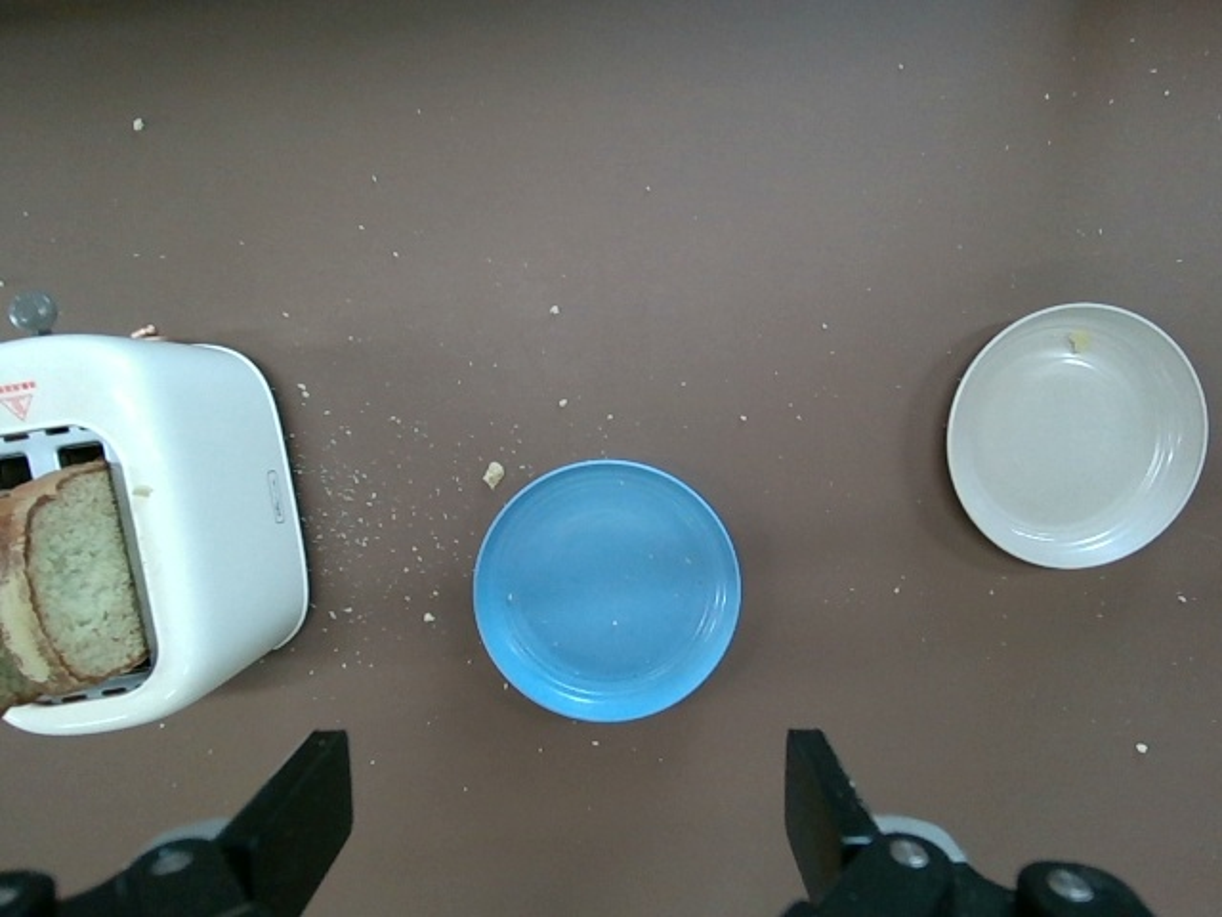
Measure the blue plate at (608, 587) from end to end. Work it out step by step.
Actual span ~ 19.7 cm
Endpoints: (474, 591), (739, 591)
Span in pixels = 739 - 474 = 265 px
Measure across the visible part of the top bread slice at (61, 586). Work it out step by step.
Actual span ~ 10.5 cm
Endpoints: (38, 479), (84, 686)
Span in pixels = sqrt((84 - 38)**2 + (686 - 479)**2) = 212 px
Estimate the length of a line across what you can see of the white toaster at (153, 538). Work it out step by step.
Actual span ~ 21.6 cm
Endpoints: (149, 340), (158, 718)
Span in pixels = sqrt((158 - 149)**2 + (718 - 340)**2) = 378 px
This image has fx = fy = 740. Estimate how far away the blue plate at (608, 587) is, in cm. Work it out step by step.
Distance = focal length * actual span / span in pixels = 740 * 19.7 / 265 = 55.0 cm
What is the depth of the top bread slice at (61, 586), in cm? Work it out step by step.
Distance = focal length * actual span / span in pixels = 740 * 10.5 / 212 = 36.7 cm
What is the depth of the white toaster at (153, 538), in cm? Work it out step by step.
Distance = focal length * actual span / span in pixels = 740 * 21.6 / 378 = 42.3 cm
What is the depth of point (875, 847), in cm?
10.8
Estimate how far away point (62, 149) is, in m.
0.533
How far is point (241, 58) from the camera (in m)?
0.532
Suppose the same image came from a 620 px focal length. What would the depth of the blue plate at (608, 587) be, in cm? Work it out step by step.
Distance = focal length * actual span / span in pixels = 620 * 19.7 / 265 = 46.1 cm
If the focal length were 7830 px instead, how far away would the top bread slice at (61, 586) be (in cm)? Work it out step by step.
Distance = focal length * actual span / span in pixels = 7830 * 10.5 / 212 = 387.8 cm
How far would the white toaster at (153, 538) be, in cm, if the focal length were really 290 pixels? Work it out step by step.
Distance = focal length * actual span / span in pixels = 290 * 21.6 / 378 = 16.6 cm
